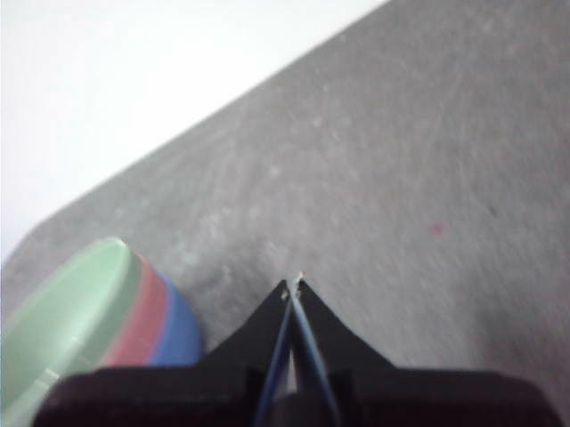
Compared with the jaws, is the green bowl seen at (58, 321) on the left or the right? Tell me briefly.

Confirmed: left.

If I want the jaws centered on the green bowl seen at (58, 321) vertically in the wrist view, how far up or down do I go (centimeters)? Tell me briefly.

Just 13.9cm down.

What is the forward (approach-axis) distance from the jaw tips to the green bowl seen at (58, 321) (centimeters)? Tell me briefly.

17.1cm along the approach axis.

